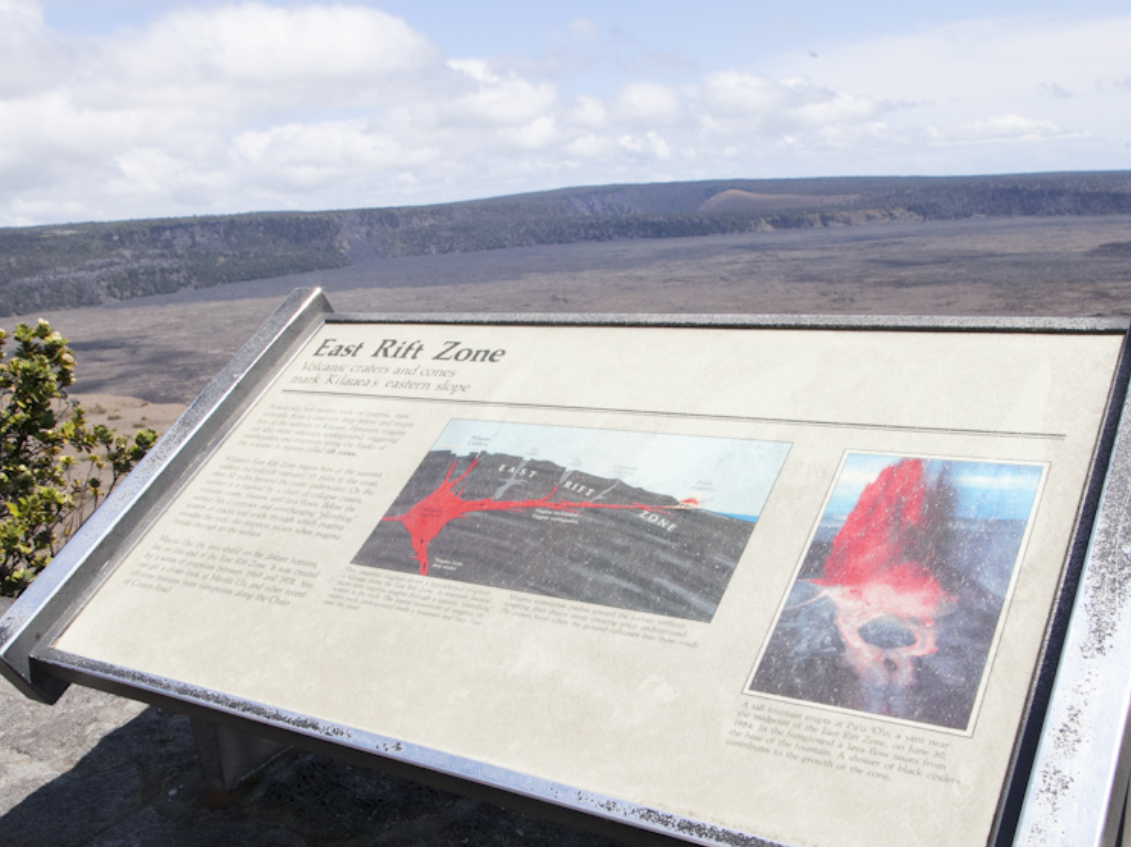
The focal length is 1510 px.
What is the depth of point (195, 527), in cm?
182.7
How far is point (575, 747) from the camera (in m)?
1.422
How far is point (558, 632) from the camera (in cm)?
150.7
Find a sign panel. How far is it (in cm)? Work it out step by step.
Pixel: (647, 561)
Endpoints: (128, 546), (1058, 576)
Size in pixels = sqrt((1058 - 128)^2 + (576 - 546)^2) = 930 px
Actual size ≈ 95.0 cm
Distance = focal length * actual size / size in pixels = 1510 * 95.0 / 930 = 154.2 cm
